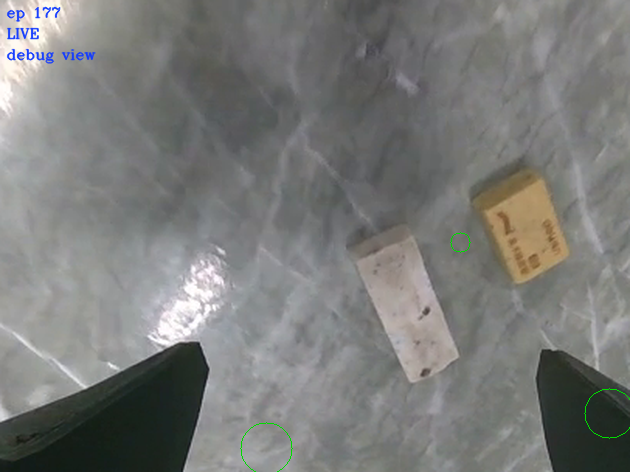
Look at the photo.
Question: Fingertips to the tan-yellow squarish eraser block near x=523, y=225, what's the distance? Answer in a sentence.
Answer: It's 7.8 centimeters.

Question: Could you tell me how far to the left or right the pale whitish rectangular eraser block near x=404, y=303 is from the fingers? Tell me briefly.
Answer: About 0.9 centimeters to the right, I think.

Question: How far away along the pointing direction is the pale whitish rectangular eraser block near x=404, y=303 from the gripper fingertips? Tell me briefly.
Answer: Roughly 4.1 centimeters.

